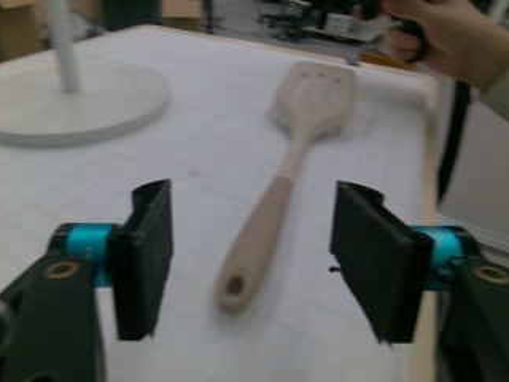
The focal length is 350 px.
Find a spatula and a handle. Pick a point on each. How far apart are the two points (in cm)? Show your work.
Spatula: pixel (314, 99), depth ≈ 34.8 cm
Handle: pixel (248, 258), depth ≈ 18.5 cm
Difference in the image plane ≈ 15.1 cm
Depth difference = 34.8 − 18.5 = 16.3 cm
Distance = √(difference in the image plane² + depth difference²) = √(15.1² + 16.3²) = 22.2 cm
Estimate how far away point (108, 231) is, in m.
0.081
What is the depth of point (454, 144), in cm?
43.2
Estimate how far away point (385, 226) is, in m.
0.080
